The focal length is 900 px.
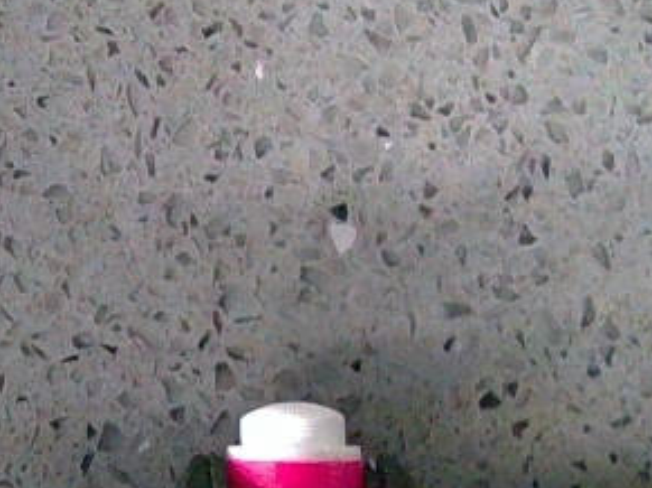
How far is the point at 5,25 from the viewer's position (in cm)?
11.1

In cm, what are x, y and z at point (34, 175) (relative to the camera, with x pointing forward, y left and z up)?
(10.7, 3.6, 0.9)

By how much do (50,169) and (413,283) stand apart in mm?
46

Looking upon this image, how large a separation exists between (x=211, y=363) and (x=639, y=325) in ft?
0.167

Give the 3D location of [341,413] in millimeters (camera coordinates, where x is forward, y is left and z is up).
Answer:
(105, -2, -20)

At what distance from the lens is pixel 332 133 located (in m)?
0.112

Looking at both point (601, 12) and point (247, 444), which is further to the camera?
point (601, 12)

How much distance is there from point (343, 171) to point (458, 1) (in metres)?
0.027

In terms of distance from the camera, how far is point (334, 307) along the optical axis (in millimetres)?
108

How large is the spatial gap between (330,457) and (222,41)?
0.054 meters

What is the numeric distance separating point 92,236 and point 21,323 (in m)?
0.014

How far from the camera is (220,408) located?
0.340 feet

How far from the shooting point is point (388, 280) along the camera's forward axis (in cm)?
10.9

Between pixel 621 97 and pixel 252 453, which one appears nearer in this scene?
pixel 252 453

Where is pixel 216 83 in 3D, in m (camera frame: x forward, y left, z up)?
(0.112, 0.014, 0.020)

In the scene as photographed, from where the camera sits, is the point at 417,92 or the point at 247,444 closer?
the point at 247,444

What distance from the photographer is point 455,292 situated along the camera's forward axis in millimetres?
110

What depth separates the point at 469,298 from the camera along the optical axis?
110mm

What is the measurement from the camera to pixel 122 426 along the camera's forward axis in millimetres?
102

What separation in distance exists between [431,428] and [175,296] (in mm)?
34

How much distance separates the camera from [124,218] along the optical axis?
0.107m
